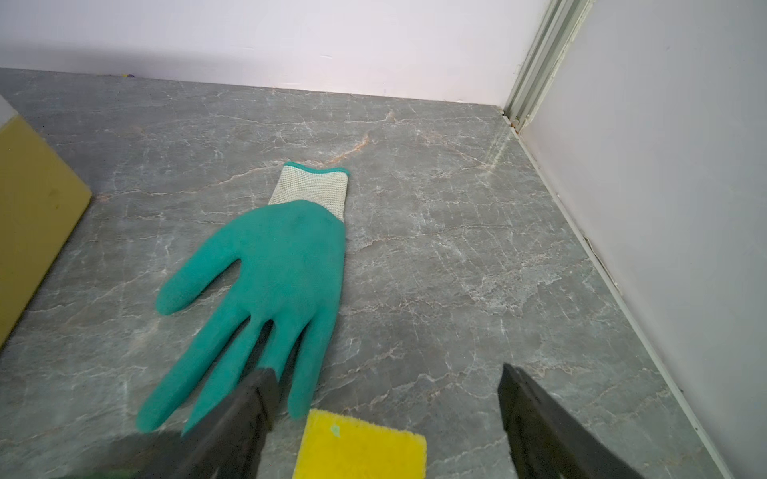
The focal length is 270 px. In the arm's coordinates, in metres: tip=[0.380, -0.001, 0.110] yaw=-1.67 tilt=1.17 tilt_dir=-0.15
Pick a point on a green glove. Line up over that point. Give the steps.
Green glove: at (282, 282)
Where the gripper would land: (372, 420)
Offset right in the image ≈ -0.067 m
Offset up in the image ≈ 0.076 m
Image right, in the arm's axes = (cos(yaw), sin(yaw)) = (cos(-1.67), sin(-1.67)) = (-0.099, -0.995)
Image up, in the arm's axes = (-sin(yaw), cos(yaw)) = (0.995, -0.099)
Move = offset right * image right + offset up * image up = -0.067 * (-0.099, -0.995) + 0.076 * (0.995, -0.099) = (0.082, 0.059) m
New position = tip + move = (0.380, -0.001) + (0.082, 0.059) = (0.462, 0.058) m
Distance to move = sqrt(0.082^2 + 0.059^2) = 0.101 m
Lined up already (within 0.02 m)? 0.101 >= 0.02, so no
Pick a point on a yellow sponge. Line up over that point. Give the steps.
Yellow sponge: at (360, 445)
Where the gripper would land: (372, 420)
Offset right in the image ≈ -0.006 m
Offset up in the image ≈ -0.011 m
Image right, in the arm's axes = (cos(yaw), sin(yaw)) = (cos(-1.67), sin(-1.67)) = (-0.099, -0.995)
Image up, in the arm's axes = (-sin(yaw), cos(yaw)) = (0.995, -0.099)
Move = offset right * image right + offset up * image up = -0.006 * (-0.099, -0.995) + (-0.011) * (0.995, -0.099) = (-0.010, 0.007) m
New position = tip + move = (0.380, -0.001) + (-0.010, 0.007) = (0.370, 0.006) m
Distance to move = sqrt((-0.010)^2 + 0.007^2) = 0.012 m
Lined up already (within 0.02 m)? 0.012 < 0.02, so yes
